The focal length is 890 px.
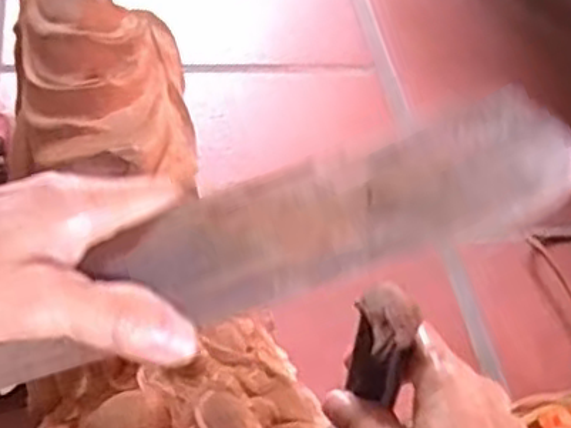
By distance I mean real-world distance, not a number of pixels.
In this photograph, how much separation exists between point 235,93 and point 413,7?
34.6 cm

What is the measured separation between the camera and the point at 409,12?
135.4 cm

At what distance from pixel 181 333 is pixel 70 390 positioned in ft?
0.97

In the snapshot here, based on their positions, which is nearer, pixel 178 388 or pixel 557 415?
pixel 178 388

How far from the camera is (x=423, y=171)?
1.115 ft

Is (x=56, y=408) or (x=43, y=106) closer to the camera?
(x=56, y=408)

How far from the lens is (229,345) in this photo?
0.58 m

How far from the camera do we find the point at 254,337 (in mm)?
620

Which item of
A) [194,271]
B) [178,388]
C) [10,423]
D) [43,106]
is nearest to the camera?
[194,271]

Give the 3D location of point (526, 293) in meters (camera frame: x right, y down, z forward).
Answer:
(0.267, 0.087, 1.025)

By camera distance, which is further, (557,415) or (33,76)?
(557,415)

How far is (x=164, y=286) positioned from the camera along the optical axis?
1.065 feet

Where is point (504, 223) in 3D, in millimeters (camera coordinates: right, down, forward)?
(86, 3, 358)

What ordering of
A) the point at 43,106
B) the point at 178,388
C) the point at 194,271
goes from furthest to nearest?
the point at 43,106 → the point at 178,388 → the point at 194,271

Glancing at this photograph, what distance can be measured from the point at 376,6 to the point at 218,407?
93.9cm

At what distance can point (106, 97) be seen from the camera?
70.4 cm

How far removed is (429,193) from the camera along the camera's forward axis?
0.34m

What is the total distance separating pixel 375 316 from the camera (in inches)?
15.65

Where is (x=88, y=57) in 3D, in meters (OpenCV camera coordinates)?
(-0.164, -0.130, 0.724)

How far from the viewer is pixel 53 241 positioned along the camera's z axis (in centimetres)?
31.1

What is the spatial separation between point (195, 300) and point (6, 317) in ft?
0.23

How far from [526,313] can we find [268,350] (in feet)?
1.61

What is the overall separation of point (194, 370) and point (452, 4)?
0.96 m
